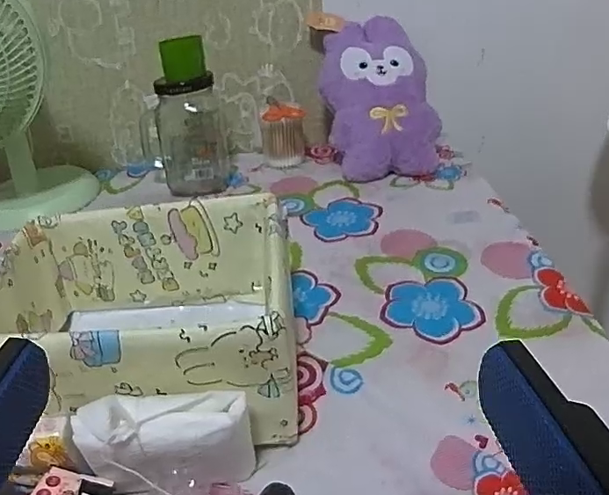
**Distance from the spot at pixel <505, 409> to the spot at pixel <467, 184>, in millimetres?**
533 mm

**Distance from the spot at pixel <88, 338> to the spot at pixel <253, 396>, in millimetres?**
91 mm

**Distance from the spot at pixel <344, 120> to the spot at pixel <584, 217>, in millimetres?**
515 mm

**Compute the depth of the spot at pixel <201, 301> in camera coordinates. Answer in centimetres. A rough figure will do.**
The depth is 41 cm.

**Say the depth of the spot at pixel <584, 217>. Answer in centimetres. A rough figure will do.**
Estimated at 87 cm.

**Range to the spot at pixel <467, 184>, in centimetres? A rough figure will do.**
Its depth is about 61 cm.

